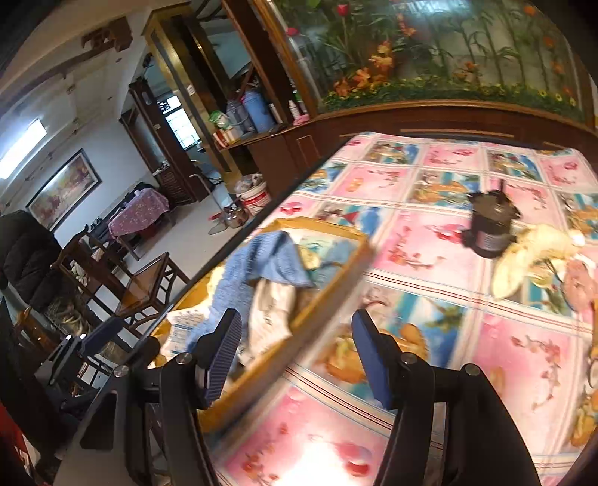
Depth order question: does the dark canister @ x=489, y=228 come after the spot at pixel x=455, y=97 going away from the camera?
no
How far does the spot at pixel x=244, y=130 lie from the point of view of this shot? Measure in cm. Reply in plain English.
In camera coordinates, the spot at pixel x=244, y=130 has a depth of 161.4 cm.
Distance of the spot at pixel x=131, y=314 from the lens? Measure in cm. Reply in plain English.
Looking through the camera, the spot at pixel x=131, y=314 is about 102.3 cm away.
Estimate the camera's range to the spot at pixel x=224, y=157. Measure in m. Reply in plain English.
The distance between the lens and the spot at pixel x=224, y=157 is 2.069 m.
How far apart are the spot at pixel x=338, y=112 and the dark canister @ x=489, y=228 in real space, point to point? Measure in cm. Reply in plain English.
The segment joining the spot at pixel x=338, y=112 and the dark canister @ x=489, y=228 has a length of 131.5 cm.
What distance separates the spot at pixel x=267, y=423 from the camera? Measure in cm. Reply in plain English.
Looking through the camera, the spot at pixel x=267, y=423 is about 17.9 cm away.
